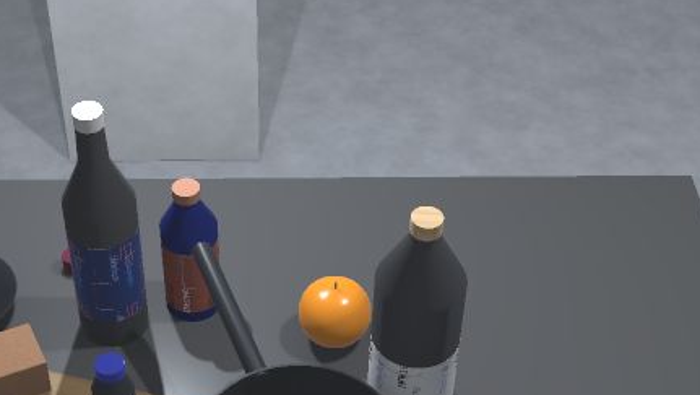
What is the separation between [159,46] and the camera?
8.418 ft

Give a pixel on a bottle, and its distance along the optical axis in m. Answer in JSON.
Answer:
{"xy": [418, 325], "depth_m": 1.230}

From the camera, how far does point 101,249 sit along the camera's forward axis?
1386 millimetres

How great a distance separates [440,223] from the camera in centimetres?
119.3

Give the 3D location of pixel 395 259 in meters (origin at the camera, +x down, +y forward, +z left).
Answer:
(0.057, 1.224, -0.042)

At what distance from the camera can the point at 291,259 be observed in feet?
5.247

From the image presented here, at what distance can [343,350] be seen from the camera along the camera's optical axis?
149.2cm

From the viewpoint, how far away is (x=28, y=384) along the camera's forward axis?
1411 mm

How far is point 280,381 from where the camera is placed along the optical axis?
1331 mm

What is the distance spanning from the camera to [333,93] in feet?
9.676

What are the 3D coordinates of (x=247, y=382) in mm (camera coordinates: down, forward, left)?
(183, 1313, 101)
